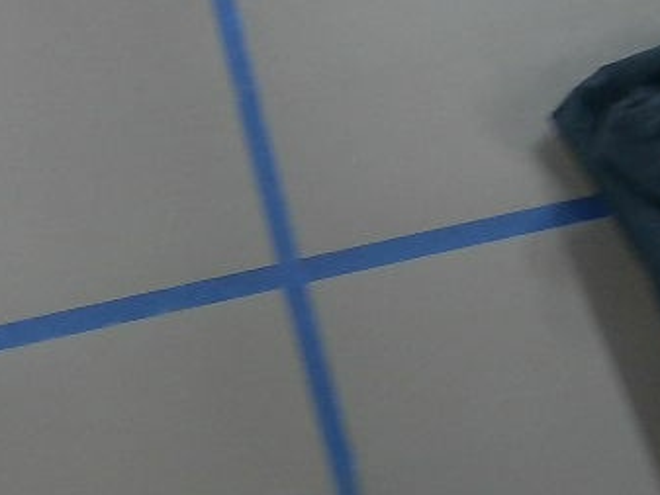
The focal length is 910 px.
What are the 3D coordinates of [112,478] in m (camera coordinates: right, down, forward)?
(-0.080, 0.085, 0.334)

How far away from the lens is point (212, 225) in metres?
0.36

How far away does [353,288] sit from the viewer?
14.09 inches

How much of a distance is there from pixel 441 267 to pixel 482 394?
0.171 feet

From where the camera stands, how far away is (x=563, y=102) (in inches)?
14.57

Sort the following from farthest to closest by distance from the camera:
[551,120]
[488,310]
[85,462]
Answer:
[551,120] → [488,310] → [85,462]

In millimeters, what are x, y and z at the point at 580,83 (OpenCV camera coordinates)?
(106, -70, 389)

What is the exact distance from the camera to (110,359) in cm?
34.7

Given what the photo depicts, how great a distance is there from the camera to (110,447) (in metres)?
0.34

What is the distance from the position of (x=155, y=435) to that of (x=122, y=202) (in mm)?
94

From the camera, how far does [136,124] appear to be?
0.38m

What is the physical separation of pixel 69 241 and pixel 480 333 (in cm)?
16.6

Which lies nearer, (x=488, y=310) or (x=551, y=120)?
(x=488, y=310)

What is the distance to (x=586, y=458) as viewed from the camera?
0.34 m

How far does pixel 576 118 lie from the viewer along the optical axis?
14.46 inches

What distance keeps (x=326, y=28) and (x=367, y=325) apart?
0.13 m

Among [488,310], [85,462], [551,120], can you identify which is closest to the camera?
[85,462]

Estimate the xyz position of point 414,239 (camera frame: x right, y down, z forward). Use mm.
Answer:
(34, -3, 365)

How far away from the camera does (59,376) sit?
34.4 centimetres

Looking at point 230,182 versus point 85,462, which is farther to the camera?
point 230,182

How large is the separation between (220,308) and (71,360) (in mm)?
60

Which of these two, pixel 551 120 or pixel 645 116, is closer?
pixel 645 116

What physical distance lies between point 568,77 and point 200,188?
162mm
